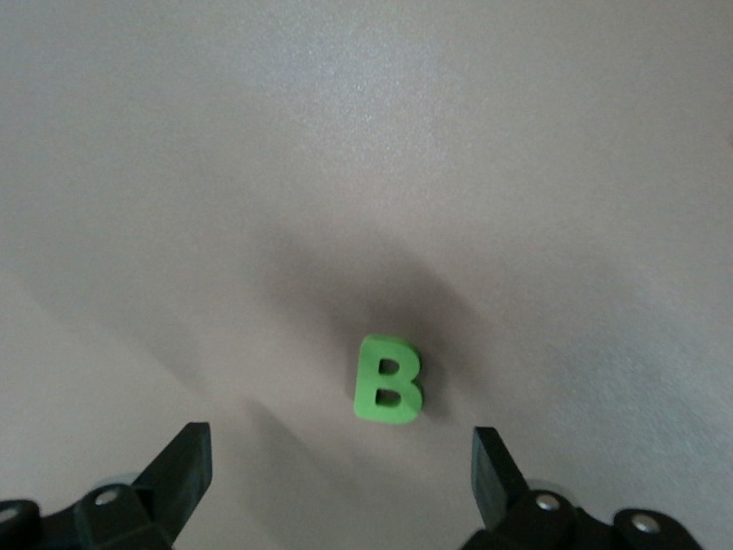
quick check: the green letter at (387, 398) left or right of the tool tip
Hmm, right.

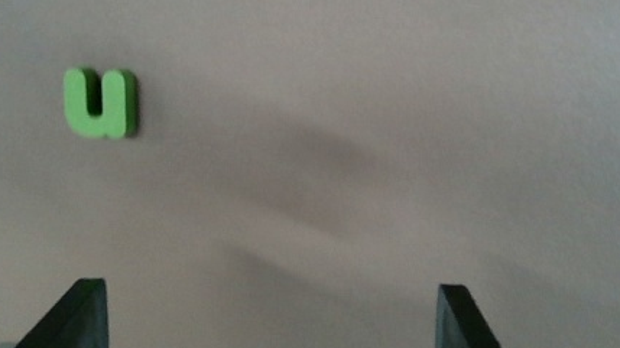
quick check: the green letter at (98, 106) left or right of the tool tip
Hmm, left.

